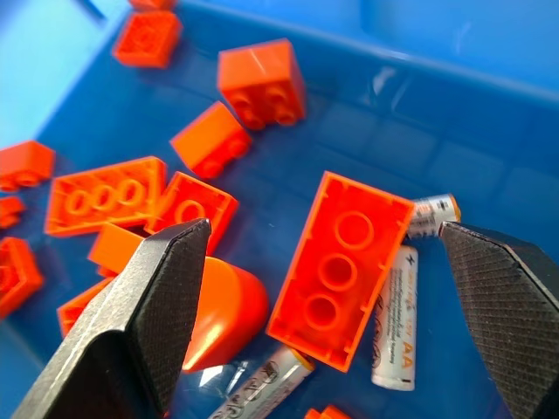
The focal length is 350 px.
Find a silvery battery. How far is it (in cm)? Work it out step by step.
Pixel: (433, 209)
Endpoints: (430, 197), (435, 234)
Apparent span = sqrt((435 - 430)^2 + (234 - 197)^2) = 37 px
Actual span: about 1.4 cm
Depth = focal length * actual span / apparent span = 350 * 1.4 / 37 = 13.2 cm
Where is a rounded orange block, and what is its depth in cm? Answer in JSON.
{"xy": [233, 298], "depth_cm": 11.5}
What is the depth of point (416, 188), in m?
0.138
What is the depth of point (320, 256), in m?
0.121
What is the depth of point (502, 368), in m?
0.072
